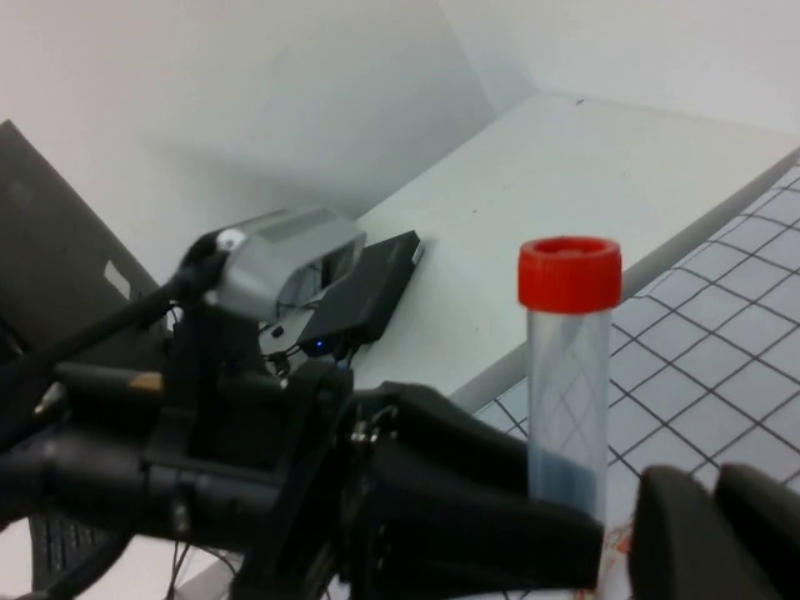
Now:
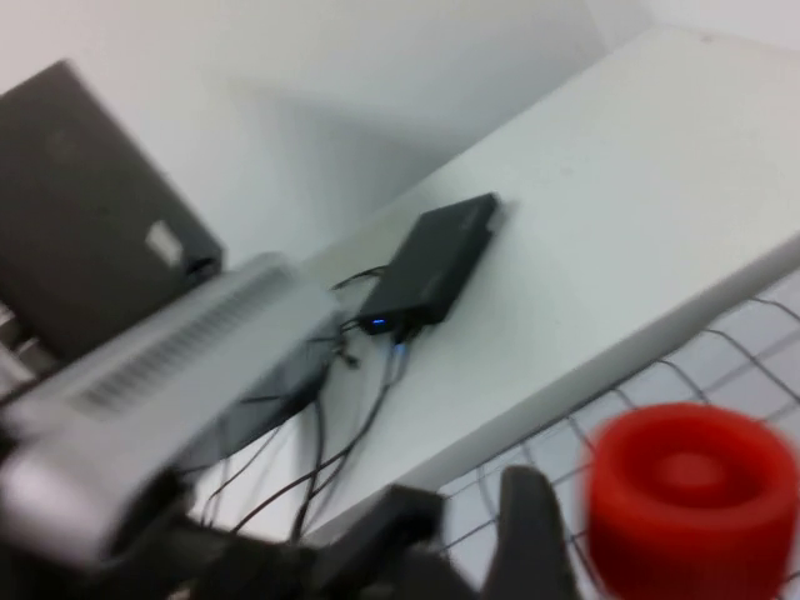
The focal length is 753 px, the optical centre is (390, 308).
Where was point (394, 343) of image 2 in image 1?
[335, 360]
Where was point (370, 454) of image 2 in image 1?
hidden
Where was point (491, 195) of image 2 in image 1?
[413, 233]
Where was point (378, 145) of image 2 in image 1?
[303, 197]
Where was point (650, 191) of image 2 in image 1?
[545, 222]
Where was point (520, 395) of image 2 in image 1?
[451, 388]
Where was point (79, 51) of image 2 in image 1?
[20, 113]
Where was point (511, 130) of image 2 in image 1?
[424, 180]
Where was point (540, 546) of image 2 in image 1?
on the gripper
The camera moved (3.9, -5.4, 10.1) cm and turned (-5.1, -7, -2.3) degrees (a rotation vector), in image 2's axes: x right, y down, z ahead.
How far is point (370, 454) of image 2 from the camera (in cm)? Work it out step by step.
In image 1: hidden, so can't triangulate
Depth by eye ≈ 67.6 cm
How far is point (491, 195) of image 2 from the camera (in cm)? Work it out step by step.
In image 1: (413, 233)
Lens distortion: small
With the camera's turn undone = (413, 233) rotated by (5.1, 7, 2.3) degrees = (511, 166)
Shift in y = 166 - 195 = -29 px
Pixels from centre = 166 - 308 = -142 px
Depth = (focal length * move down - pixels from centre * move ahead) / shift = (753 * (-5.4) - (-142) * 10.1) / (-29) = (-4066.2 - (-1434.2)) / (-29) = -2632 / (-29) = 90.8 cm
